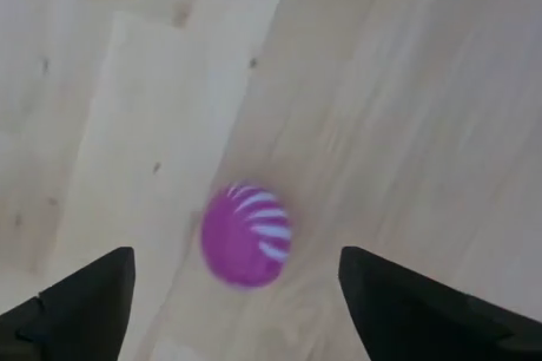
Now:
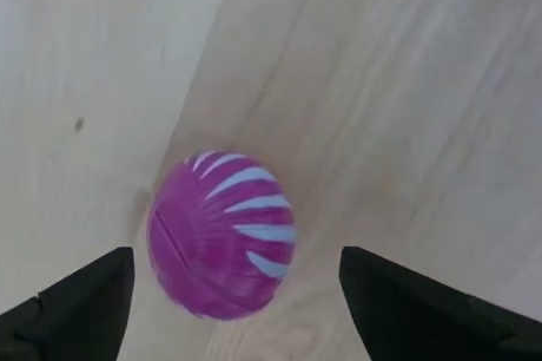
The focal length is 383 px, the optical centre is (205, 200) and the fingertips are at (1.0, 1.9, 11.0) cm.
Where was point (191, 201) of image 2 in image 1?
[226, 213]
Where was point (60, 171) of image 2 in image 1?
[143, 197]
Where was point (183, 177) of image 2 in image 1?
[222, 199]
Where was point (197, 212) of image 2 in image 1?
[229, 218]
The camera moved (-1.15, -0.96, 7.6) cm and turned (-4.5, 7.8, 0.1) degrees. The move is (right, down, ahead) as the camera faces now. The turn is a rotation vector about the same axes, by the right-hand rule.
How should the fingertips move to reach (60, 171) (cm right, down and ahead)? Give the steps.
Same point in image 1: (143, 197)
Lens distortion: small
With the camera's turn undone = (143, 197) rotated by (4.5, -7.8, -0.1) degrees = (88, 166)
Parallax in x = 88 − 60 = 28 px
Pixels from centre = 88 − 205 = -117 px
Depth = (focal length × move right − pixels from centre × move ahead) ÷ parallax = (383 × (-1.15) − (-117) × 7.6) ÷ 28 = (-440.45 − (-889.2)) ÷ 28 = 448.75 ÷ 28 = 16.0 cm
Right of the camera = (x − centre x) × depth ÷ focal length = (60 − 205) × 16.0 ÷ 383 = -6.1 cm
Down from the camera = (y − centre y) × depth ÷ focal length = (171 − 200) × 16.0 ÷ 383 = -1.2 cm
Offset = (right, down, depth) − fingertips = (-6.1, -1.2, 16.0) − (1.0, 1.9, 11.0) = (-7.1, -3.1, 5.0) cm
Is that point where the fingertips would close? no
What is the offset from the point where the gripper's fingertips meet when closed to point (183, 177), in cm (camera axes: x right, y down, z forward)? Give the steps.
Same point in image 1: (222, 199)
Lens distortion: small, but the shift is too small to rely on once the turn is undone
Depth by eye ≈ 12.4 cm
Right of the camera = (x − centre x) × depth ÷ focal length = (183 − 205) × 12.4 ÷ 383 = -0.7 cm
Down from the camera = (y − centre y) × depth ÷ focal length = (177 − 200) × 12.4 ÷ 383 = -0.7 cm
Offset = (right, down, depth) − fingertips = (-0.7, -0.7, 12.4) − (1.0, 1.9, 11.0) = (-1.7, -2.6, 1.4) cm
Is that point where the fingertips would close? no
